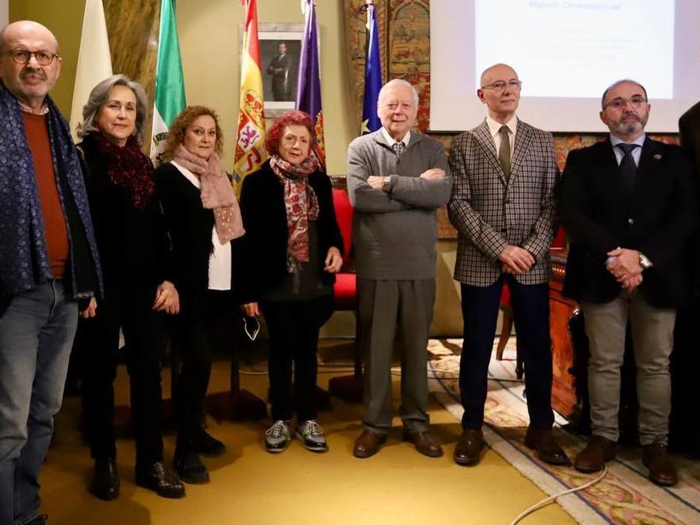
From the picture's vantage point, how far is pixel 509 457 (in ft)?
8.94

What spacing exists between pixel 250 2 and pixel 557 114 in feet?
7.51

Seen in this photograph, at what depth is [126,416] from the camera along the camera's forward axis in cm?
315

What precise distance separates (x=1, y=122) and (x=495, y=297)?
1757mm

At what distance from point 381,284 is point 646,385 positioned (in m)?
1.04

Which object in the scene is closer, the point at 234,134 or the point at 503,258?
the point at 503,258

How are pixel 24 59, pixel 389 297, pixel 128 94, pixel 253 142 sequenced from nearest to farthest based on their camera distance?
pixel 24 59 → pixel 128 94 → pixel 389 297 → pixel 253 142

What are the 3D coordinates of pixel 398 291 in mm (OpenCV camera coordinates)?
(191, 113, 2702)

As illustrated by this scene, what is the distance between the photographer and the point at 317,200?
2.79 metres

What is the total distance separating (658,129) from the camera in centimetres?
499

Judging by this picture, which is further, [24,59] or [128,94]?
[128,94]

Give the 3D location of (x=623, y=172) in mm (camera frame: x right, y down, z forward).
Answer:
(1006, -331, 2508)

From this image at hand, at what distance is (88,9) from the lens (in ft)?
12.8

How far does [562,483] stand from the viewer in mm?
2443

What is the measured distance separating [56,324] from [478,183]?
159 centimetres

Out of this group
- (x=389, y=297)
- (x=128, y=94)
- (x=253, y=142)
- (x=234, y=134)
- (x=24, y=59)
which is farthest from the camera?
(x=234, y=134)

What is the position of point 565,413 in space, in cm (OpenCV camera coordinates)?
(98, 69, 313)

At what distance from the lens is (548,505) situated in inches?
89.8

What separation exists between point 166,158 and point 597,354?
1.75m

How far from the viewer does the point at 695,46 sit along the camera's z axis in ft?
16.1

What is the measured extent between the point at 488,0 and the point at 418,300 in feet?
9.67

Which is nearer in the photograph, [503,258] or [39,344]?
[39,344]

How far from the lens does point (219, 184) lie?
99.8 inches
